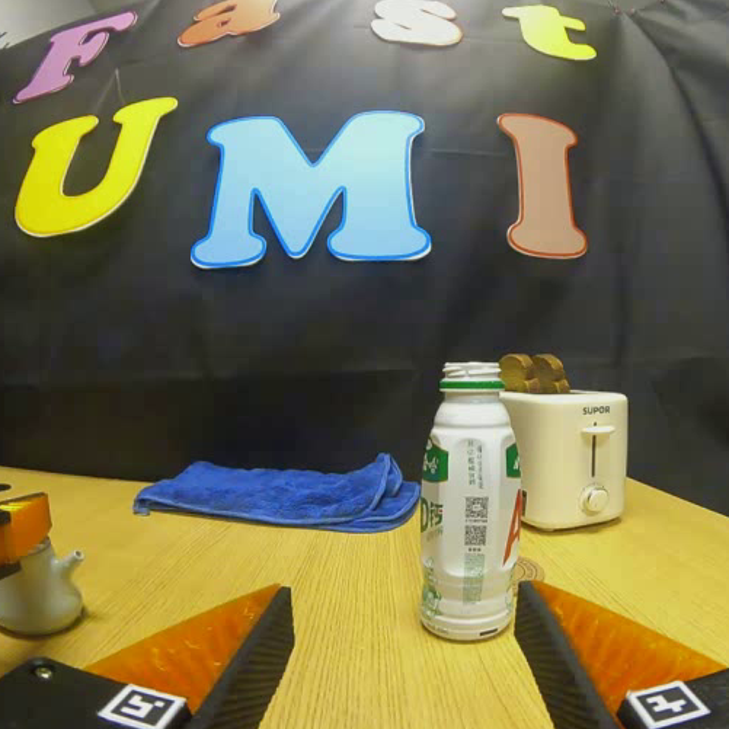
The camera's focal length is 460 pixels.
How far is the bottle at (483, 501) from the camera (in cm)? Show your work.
Actual size ≈ 6.1 cm
Edge pixels: (422, 497), (523, 505)
Size in the image = sqrt((523 - 422)^2 + (505 - 497)^2) = 101 px
Distance = focal length * actual size / size in the image = 460 * 6.1 / 101 = 27.8 cm
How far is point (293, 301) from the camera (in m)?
0.639
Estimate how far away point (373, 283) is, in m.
0.647
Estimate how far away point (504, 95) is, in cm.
65.6
